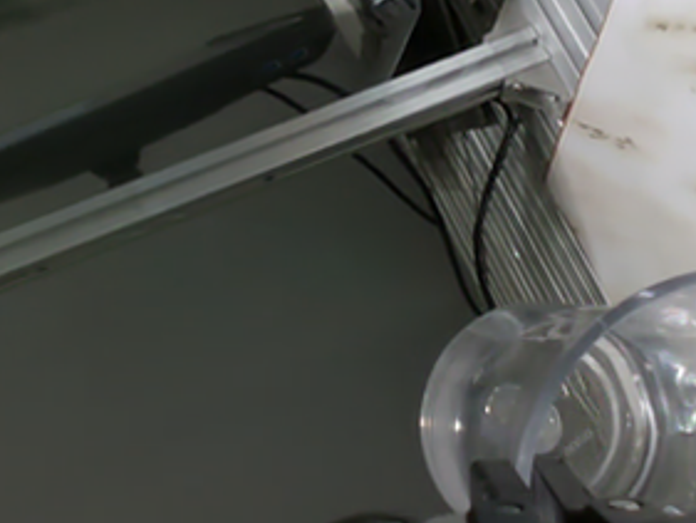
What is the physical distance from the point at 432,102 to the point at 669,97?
0.18 meters

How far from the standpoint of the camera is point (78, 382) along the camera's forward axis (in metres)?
1.36

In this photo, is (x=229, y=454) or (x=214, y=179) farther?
(x=229, y=454)

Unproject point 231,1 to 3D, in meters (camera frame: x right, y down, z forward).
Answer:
(-0.168, -0.376, 1.606)

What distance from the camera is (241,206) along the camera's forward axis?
1458mm

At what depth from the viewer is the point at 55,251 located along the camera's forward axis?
74.4 centimetres

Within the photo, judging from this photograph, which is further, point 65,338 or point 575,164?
point 65,338

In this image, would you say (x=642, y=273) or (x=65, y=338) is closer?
(x=642, y=273)

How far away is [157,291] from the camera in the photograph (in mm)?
1403

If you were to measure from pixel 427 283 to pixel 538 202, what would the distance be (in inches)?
21.19

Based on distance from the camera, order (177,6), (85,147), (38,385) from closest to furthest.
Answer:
(85,147) → (38,385) → (177,6)

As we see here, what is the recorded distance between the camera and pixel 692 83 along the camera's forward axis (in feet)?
2.01

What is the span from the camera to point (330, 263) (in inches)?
56.58

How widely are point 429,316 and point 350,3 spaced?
0.43 meters

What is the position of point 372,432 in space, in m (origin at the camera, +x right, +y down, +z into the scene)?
(0.030, 0.209, 1.381)

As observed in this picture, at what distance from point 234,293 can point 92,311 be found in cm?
17.5

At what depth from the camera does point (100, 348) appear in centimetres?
137.5

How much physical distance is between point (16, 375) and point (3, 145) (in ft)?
2.07

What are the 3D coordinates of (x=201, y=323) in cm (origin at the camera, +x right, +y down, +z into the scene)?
(-18.2, 7.7, 139.8)

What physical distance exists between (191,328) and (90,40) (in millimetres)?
454

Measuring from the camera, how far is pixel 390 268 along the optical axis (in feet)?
4.74

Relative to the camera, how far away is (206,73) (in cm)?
74.8

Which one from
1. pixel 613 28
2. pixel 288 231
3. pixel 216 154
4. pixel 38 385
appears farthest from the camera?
pixel 288 231
